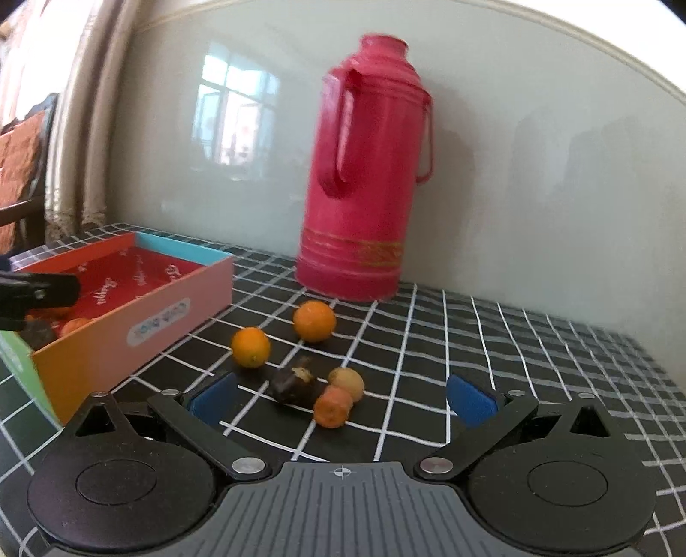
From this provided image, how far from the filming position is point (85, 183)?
54.2 centimetres

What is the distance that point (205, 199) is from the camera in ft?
1.90

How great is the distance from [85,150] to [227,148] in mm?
389

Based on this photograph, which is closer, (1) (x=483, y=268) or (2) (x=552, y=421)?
(2) (x=552, y=421)

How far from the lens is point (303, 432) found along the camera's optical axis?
0.19 metres

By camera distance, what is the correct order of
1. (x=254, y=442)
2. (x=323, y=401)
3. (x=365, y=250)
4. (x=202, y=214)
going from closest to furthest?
1. (x=254, y=442)
2. (x=323, y=401)
3. (x=365, y=250)
4. (x=202, y=214)

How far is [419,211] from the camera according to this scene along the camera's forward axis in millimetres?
488

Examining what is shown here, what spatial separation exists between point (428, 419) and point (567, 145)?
486mm

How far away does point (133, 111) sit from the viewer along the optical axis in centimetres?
56.4

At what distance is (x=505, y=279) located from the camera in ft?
1.58

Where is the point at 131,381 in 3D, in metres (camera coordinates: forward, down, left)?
(0.197, 0.065, 0.157)

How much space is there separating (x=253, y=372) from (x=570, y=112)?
0.59m

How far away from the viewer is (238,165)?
543mm

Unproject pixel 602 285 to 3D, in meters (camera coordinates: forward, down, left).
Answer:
(0.432, -0.016, -0.467)

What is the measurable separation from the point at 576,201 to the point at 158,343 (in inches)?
23.69

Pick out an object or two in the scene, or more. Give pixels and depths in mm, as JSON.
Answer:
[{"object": "yellowish fruit", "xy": [347, 381], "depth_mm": 215}, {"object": "dark fruit", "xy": [296, 384], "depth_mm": 203}]

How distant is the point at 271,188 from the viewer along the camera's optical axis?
540mm

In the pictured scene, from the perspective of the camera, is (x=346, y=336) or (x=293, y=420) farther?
(x=346, y=336)
